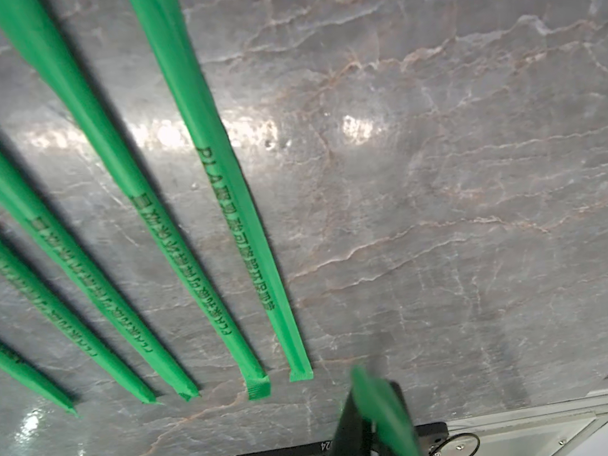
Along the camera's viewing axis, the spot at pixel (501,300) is 207mm out.
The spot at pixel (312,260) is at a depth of 174mm.
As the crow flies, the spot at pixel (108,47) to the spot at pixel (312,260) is 105mm.
